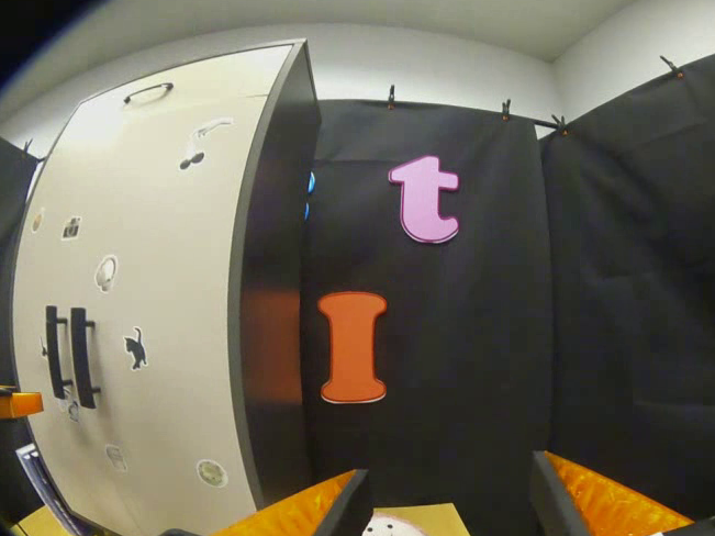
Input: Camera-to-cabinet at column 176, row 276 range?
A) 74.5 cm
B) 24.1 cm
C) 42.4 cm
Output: C
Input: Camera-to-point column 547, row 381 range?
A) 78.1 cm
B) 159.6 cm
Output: A
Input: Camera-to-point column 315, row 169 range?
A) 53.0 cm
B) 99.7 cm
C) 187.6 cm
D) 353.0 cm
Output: B
